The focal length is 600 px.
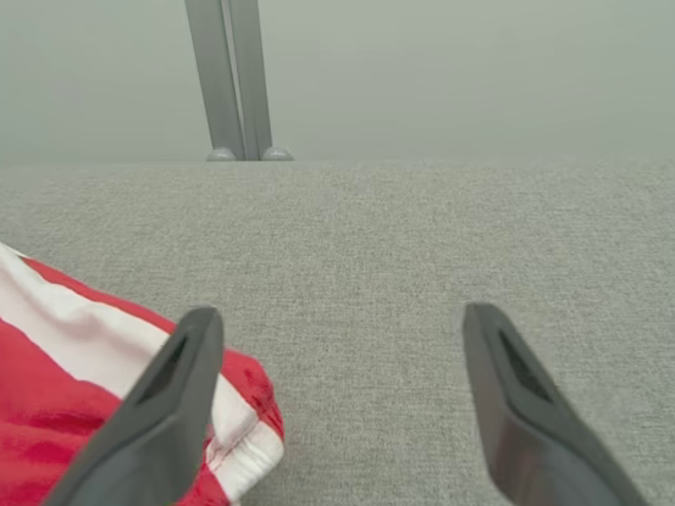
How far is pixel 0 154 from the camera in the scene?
29.74 inches

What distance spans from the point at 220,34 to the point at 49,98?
0.23 meters

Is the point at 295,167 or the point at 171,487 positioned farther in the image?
the point at 295,167

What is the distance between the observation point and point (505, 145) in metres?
0.71

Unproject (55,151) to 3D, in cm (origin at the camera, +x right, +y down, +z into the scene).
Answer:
(-35.3, -12.7, 74.9)

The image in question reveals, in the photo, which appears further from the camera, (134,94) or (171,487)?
(134,94)

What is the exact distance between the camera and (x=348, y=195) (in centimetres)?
37.9

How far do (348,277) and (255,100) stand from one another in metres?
0.46

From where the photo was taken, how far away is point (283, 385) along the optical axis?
0.789 feet

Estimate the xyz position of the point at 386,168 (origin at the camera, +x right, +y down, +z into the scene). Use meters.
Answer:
(0.034, -0.058, 0.420)

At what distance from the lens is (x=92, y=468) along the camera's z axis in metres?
0.07

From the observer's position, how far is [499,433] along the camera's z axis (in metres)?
0.08

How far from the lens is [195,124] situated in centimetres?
72.3

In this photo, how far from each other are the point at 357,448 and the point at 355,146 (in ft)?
1.79

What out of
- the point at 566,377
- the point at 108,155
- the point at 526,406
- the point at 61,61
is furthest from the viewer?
the point at 108,155

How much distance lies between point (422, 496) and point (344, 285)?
11.5 cm

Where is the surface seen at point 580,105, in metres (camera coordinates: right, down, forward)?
(0.270, -0.164, 0.681)

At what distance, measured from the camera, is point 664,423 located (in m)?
0.23

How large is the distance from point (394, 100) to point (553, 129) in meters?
0.18

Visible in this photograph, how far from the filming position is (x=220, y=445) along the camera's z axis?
16.7 centimetres

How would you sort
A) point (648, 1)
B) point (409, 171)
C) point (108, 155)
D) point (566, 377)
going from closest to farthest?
point (566, 377) → point (409, 171) → point (648, 1) → point (108, 155)

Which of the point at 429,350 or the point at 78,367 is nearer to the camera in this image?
the point at 78,367

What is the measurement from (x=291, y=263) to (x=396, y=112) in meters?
0.43
